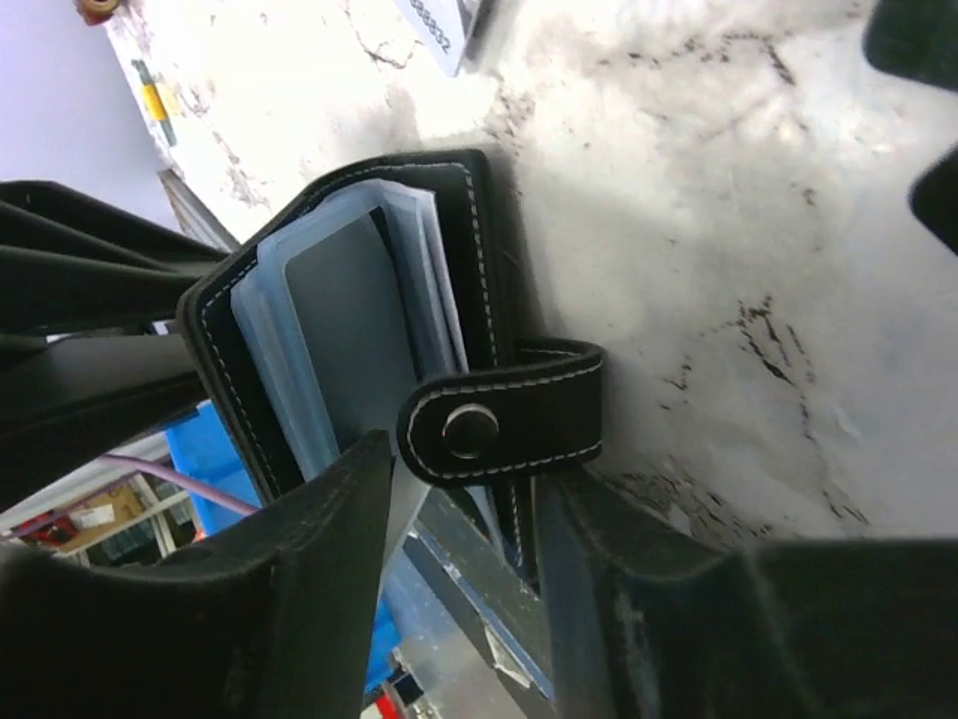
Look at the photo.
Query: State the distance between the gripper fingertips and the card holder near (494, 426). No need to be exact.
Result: 4 cm
